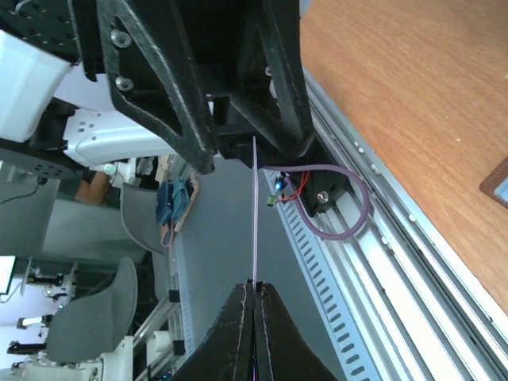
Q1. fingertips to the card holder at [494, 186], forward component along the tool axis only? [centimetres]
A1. 15.1 cm

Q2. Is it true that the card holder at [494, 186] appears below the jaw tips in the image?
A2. no

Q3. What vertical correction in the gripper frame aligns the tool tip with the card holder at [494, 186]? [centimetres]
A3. down: 3.3 cm

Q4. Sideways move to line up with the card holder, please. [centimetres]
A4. right: 19.1 cm

